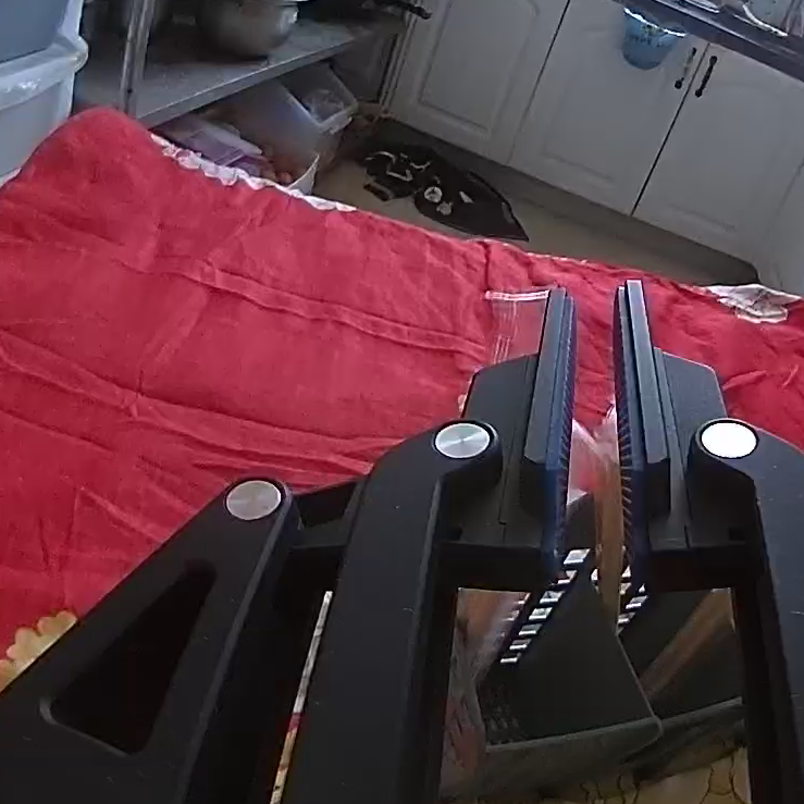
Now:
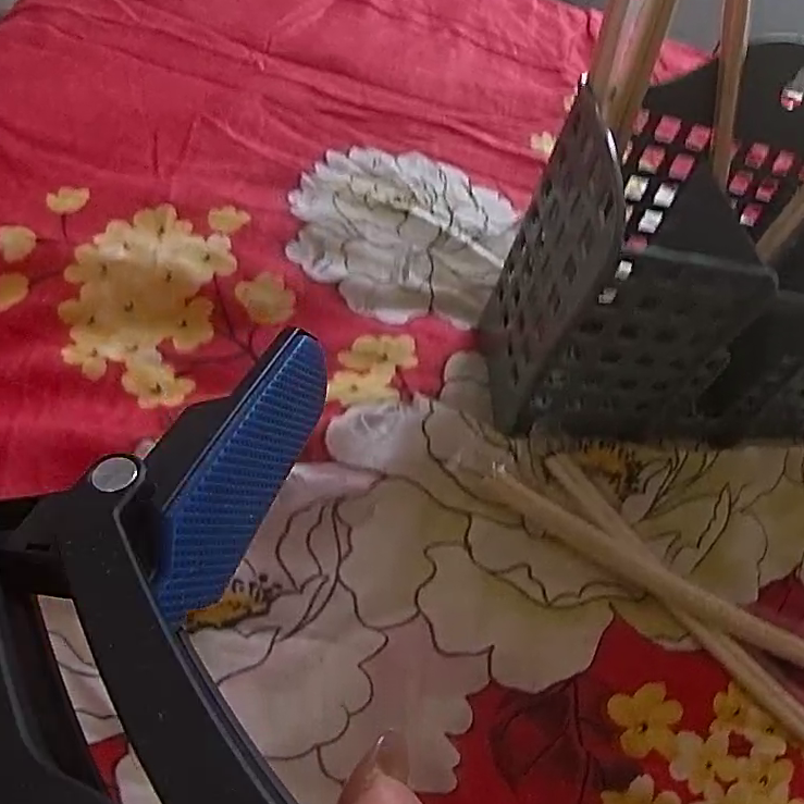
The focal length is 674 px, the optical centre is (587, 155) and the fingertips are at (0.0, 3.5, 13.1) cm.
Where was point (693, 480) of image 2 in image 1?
out of view
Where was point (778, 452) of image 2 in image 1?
[701, 773]
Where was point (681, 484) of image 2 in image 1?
out of view
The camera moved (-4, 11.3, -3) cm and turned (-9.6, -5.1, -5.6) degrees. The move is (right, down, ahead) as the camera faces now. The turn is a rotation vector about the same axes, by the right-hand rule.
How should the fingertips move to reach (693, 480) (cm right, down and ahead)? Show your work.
In image 1: out of view, so can't triangulate
Depth by eye ≈ 24.1 cm
Right of the camera ≈ 4.2 cm
Down from the camera ≈ 12.8 cm
Offset = (right, down, depth) − fingertips = (4.2, 12.8, 24.1) − (0.0, 3.5, 13.1) = (4.2, 9.3, 11.0) cm
Would closing now pinch that exact spot? no
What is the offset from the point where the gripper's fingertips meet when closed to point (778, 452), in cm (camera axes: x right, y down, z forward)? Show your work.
In image 1: (701, 773)
Lens distortion: too large to triangulate
Depth by eye ≈ 27.1 cm
Right of the camera ≈ 8.5 cm
Down from the camera ≈ 13.2 cm
Offset = (right, down, depth) − fingertips = (8.5, 13.2, 27.1) − (0.0, 3.5, 13.1) = (8.5, 9.7, 14.0) cm
Would closing now pinch that exact spot? no
